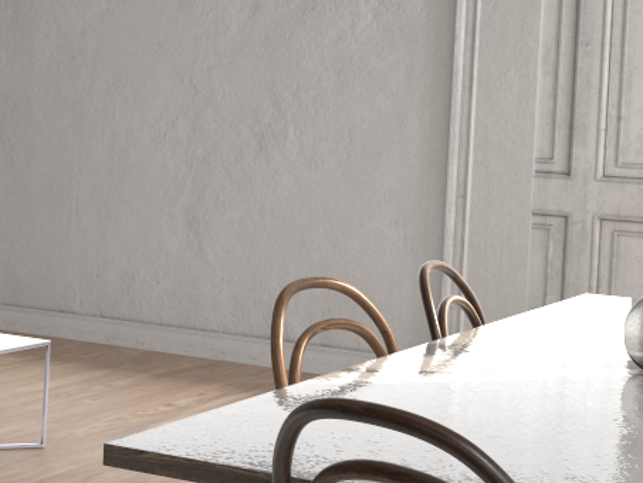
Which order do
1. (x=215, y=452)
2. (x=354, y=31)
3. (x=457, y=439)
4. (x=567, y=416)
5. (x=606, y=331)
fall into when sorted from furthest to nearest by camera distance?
1. (x=354, y=31)
2. (x=606, y=331)
3. (x=567, y=416)
4. (x=215, y=452)
5. (x=457, y=439)

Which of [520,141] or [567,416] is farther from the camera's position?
[520,141]

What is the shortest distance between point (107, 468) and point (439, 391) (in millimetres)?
2628

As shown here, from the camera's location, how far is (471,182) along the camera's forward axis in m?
5.99

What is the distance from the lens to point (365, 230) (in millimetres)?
6277

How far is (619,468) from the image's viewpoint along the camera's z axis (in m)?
1.71

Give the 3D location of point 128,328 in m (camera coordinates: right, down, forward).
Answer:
(-1.03, 0.46, 6.98)

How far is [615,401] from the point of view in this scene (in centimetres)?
215

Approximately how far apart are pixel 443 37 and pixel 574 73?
26.6 inches

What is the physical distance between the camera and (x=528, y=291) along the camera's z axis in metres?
5.92

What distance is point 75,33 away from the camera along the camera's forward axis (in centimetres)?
709

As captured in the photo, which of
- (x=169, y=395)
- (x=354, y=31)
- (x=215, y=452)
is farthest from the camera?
(x=354, y=31)

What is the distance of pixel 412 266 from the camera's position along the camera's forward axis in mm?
6163

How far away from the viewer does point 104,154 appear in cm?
704

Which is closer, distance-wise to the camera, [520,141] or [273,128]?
[520,141]

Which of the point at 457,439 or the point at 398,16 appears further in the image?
the point at 398,16

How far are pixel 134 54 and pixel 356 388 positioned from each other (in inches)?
197

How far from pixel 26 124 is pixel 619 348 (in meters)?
5.21

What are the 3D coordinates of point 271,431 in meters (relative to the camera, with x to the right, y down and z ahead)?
(-0.07, 0.27, 1.86)

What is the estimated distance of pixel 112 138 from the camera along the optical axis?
7.00 m

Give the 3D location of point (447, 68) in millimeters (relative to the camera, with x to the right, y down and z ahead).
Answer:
(607, -831, 6015)

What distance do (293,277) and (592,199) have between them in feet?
5.36

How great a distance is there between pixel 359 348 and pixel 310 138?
1085 millimetres
